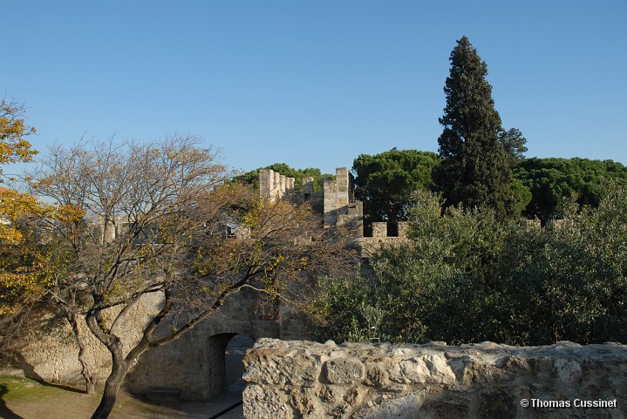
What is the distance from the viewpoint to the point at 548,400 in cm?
361

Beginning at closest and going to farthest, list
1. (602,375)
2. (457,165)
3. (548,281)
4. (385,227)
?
(602,375) → (548,281) → (385,227) → (457,165)

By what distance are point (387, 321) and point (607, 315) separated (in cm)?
335

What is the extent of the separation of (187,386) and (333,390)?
34.5 ft

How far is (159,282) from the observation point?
38.9 ft

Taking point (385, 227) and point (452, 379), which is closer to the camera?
point (452, 379)

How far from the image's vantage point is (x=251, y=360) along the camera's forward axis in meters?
4.09

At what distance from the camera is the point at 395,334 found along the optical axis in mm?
8633

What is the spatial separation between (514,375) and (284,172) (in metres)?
36.8

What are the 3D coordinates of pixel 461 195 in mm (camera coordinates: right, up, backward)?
(5049, 475, -17297)

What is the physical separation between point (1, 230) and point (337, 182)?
11.8 meters

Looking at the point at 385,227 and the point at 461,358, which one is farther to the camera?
the point at 385,227

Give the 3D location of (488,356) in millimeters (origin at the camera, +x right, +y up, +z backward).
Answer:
(1324, -1113, -3836)

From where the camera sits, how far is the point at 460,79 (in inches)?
724

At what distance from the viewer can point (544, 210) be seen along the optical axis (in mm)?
28297

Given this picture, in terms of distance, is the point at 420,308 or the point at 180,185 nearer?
the point at 420,308

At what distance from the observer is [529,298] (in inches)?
310

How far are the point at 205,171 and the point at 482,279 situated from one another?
678 cm

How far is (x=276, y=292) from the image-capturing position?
12.0 metres

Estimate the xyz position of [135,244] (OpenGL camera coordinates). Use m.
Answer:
(-4.34, -0.85, -12.38)

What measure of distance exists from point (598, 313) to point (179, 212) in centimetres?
837

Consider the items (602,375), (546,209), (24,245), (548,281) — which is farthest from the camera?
(546,209)

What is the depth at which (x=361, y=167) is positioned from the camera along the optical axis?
31438mm
